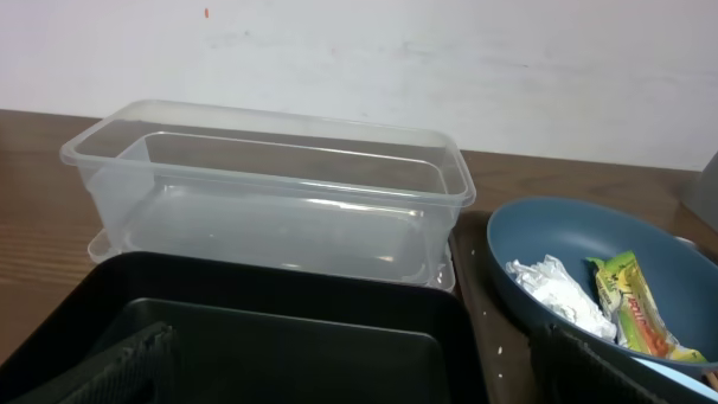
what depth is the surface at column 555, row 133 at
Looking through the camera, the surface at column 555, row 133 is about 60.6 centimeters away.

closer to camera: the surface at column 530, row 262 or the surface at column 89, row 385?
From the camera's viewpoint, the closer of the surface at column 530, row 262 and the surface at column 89, row 385 is the surface at column 89, row 385.

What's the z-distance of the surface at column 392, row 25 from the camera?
The picture puts the surface at column 392, row 25 at a depth of 52.6 centimeters.

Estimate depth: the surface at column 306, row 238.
The camera sees the surface at column 306, row 238 at a depth of 31.8 centimeters.

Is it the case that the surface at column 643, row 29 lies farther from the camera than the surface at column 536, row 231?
yes

